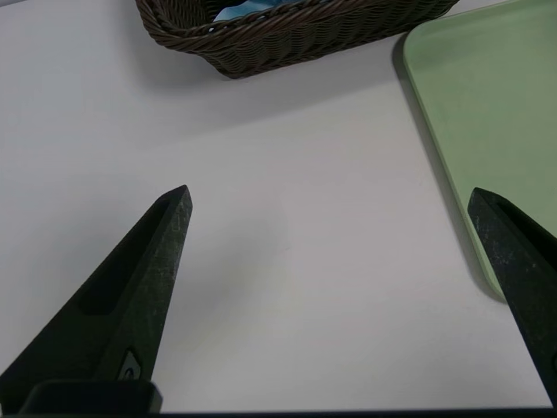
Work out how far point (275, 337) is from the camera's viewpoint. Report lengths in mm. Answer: Looks like 296 millimeters.
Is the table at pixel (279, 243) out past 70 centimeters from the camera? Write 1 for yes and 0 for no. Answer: 0
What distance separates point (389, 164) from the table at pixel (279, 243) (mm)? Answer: It's about 118 millimeters.
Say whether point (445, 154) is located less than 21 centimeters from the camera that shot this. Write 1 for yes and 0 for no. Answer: 0
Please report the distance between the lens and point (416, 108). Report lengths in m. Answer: About 0.335 meters from the camera.
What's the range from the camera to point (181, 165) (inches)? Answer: 13.8 inches.
